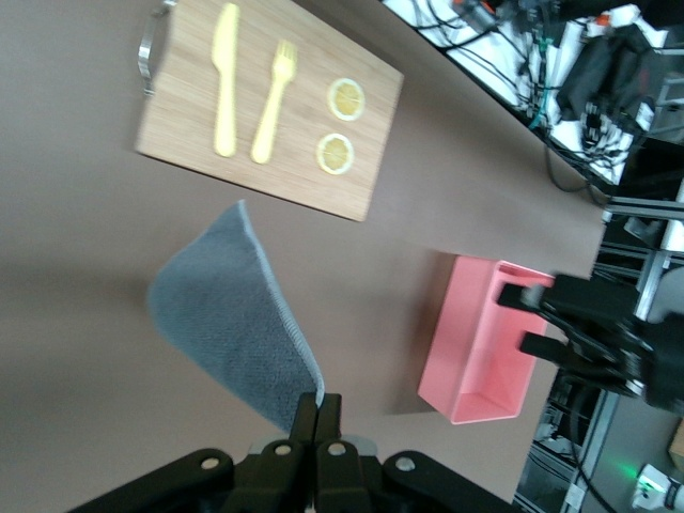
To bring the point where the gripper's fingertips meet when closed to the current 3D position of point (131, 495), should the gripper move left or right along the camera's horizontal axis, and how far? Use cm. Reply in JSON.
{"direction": "left", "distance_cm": 3.9}

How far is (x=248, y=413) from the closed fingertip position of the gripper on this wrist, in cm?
53.1

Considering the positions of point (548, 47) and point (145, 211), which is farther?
point (548, 47)

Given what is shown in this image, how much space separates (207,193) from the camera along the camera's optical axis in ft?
1.77

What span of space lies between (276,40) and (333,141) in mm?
159

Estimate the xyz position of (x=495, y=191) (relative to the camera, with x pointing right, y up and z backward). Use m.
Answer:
(0.330, 0.152, -0.909)

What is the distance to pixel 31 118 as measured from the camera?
0.42 metres

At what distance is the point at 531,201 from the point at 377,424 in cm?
63.6

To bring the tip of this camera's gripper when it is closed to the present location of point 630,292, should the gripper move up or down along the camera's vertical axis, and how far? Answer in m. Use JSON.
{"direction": "up", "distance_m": 0.034}

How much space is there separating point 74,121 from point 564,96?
102.5cm

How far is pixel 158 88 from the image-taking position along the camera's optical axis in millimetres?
479

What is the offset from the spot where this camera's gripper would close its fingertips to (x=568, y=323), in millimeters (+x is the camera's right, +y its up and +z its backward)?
(221, 4, -224)

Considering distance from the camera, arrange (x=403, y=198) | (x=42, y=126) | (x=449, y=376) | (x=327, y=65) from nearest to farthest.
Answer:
(x=42, y=126) → (x=327, y=65) → (x=403, y=198) → (x=449, y=376)

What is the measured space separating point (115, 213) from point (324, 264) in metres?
0.31

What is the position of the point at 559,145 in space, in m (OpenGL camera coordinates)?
(0.542, 0.292, -1.041)

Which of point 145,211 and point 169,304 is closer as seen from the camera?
point 169,304

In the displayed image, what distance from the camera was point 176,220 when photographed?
0.52 meters

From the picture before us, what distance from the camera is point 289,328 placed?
182mm

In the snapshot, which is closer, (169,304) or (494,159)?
(169,304)

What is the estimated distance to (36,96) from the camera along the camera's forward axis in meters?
0.42

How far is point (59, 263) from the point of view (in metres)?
0.46

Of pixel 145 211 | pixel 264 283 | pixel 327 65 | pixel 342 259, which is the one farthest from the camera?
pixel 342 259

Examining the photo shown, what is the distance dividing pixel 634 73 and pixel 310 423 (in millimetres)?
1390

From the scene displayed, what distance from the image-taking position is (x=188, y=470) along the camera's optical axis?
10.5 centimetres

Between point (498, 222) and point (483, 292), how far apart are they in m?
0.22

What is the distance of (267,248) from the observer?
1.990ft

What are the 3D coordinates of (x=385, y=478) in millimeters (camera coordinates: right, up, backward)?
(11, -57, -108)
